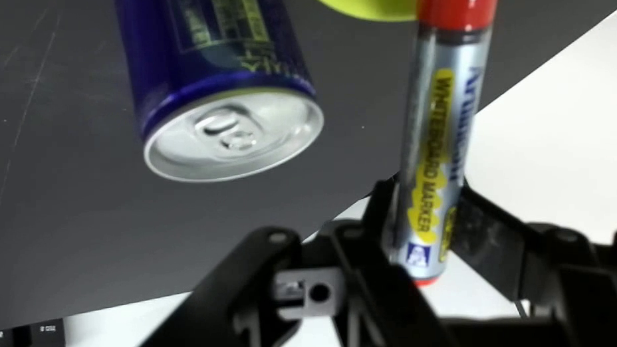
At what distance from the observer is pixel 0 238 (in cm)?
42.9

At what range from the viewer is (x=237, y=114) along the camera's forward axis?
0.135 m

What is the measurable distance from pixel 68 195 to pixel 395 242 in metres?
0.339

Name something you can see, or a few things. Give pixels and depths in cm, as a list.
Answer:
- marker (443, 132): 12.0 cm

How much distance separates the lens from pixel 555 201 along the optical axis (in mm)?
1063

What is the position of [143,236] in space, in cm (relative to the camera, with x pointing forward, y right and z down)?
(52.9, -17.4, 6.6)

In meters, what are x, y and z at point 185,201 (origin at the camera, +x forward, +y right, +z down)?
(0.474, -0.116, 0.027)

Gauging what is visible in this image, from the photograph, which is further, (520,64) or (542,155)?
(542,155)

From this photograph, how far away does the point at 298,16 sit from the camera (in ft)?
0.891

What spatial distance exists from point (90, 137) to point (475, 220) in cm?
26.7

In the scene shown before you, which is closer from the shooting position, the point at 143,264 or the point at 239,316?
the point at 239,316

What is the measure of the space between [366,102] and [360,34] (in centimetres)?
9.3

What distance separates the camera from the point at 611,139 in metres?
1.029

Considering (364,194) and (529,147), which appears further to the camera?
(529,147)

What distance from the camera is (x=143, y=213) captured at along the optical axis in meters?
0.470

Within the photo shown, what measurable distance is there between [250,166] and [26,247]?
0.386 m

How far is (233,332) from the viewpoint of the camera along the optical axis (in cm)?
9.2

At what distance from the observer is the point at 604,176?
1025 millimetres
